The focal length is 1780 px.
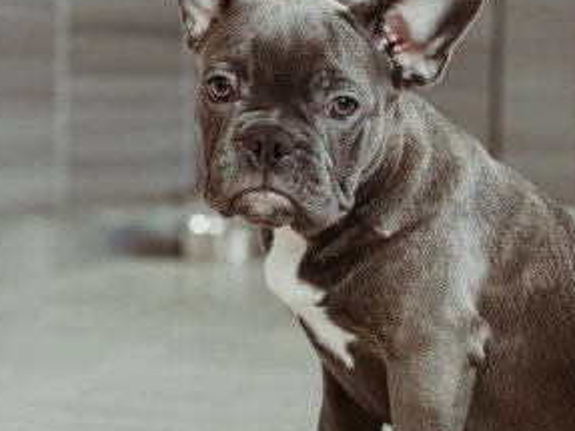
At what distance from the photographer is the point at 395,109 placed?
1.52m

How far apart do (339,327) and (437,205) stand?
0.44ft

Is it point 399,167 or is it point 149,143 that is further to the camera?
point 149,143

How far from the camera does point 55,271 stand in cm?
359

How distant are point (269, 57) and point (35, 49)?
6.56 ft

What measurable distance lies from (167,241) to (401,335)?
2.46 meters

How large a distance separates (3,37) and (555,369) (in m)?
1.93

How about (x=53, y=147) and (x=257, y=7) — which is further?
(x=53, y=147)

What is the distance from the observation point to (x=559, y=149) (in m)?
3.60

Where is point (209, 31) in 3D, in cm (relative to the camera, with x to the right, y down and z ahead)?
(-7, -16, 155)

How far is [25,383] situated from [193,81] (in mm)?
1694

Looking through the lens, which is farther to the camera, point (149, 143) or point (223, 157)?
point (149, 143)

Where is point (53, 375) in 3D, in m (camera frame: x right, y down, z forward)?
(-0.33, 0.22, 2.50)

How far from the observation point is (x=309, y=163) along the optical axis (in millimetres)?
1422

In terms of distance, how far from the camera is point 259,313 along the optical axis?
3077 millimetres

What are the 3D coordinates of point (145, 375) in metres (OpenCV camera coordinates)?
(-0.20, 0.22, 2.50)

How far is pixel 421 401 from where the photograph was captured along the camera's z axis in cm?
149

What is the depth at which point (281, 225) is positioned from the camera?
148cm

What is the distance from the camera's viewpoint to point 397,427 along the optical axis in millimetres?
1500

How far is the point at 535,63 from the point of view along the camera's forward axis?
142 inches

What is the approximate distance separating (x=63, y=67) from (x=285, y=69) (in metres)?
2.10
